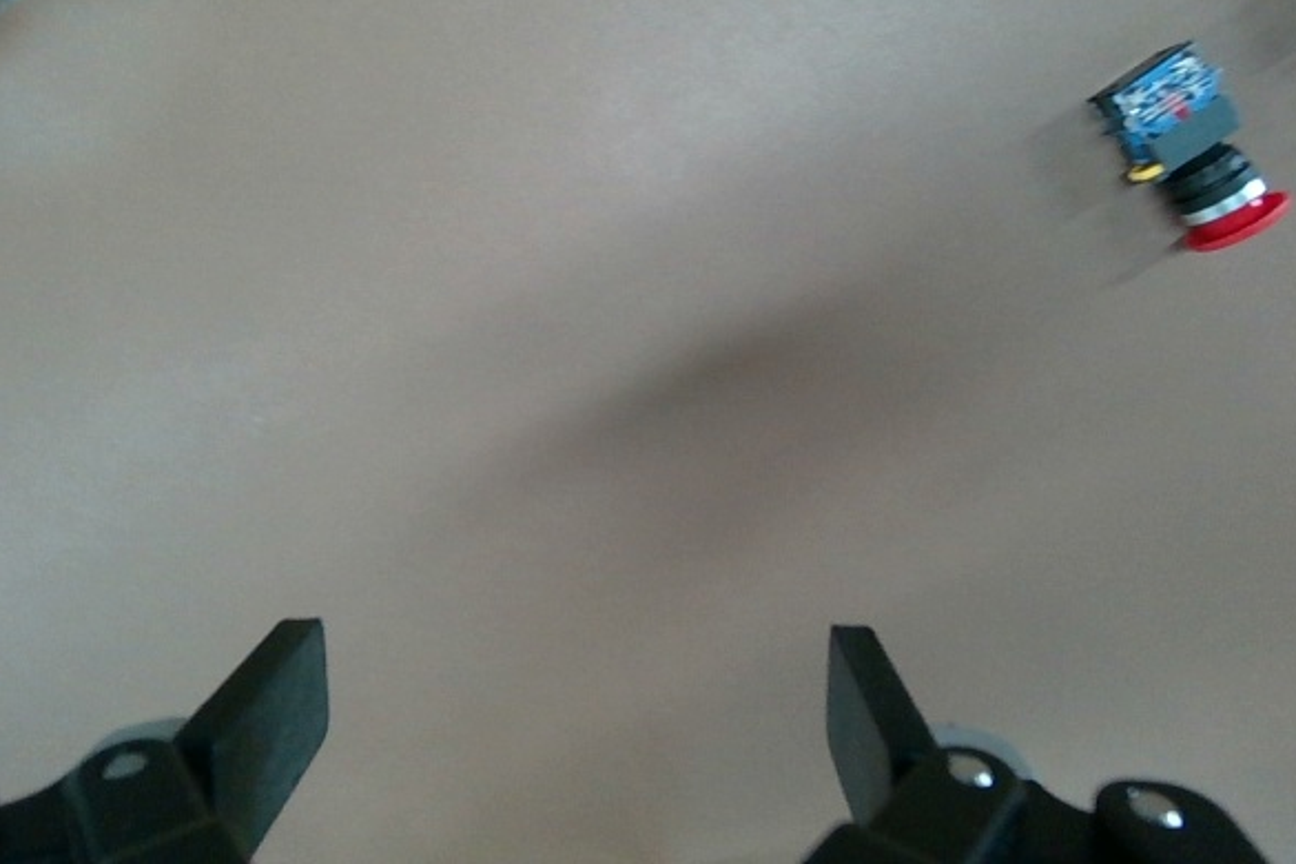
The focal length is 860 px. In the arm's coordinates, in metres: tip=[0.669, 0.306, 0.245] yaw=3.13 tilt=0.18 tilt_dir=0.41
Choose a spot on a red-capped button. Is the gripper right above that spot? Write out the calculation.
Red-capped button: at (1192, 153)
Spot straight below the gripper: (698, 363)
Offset right in the picture ≈ 0.194 m
Offset up in the picture ≈ 0.094 m
Picture right, in the arm's axes = (cos(yaw), sin(yaw)) = (cos(3.13), sin(3.13)) = (-1.000, 0.012)
Picture up, in the arm's axes = (-sin(yaw), cos(yaw)) = (-0.012, -1.000)
Move = offset right × picture right + offset up × picture up = 0.194 × (-1.000, 0.012) + 0.094 × (-0.012, -1.000) = (-0.195, -0.092) m
New position = tip + move = (0.669, 0.306) + (-0.195, -0.092) = (0.474, 0.214) m
Length of the move = √((-0.195)² + (-0.092)²) = 0.216 m
Lined up (within 0.02 m)? 0.216 ≥ 0.02, so no
